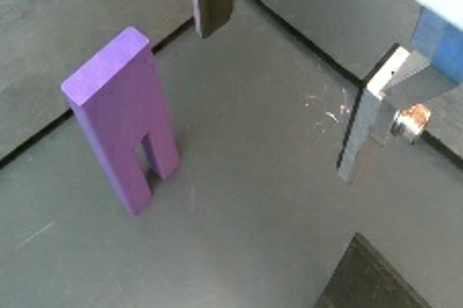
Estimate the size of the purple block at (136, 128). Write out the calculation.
Actual span ~ 9.8 cm
Edges: (98, 51), (161, 177)
Apparent span = sqrt((161 - 98)**2 + (177 - 51)**2) = 141 px
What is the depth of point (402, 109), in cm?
10.5
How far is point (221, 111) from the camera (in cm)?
30.7
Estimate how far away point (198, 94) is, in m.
0.317
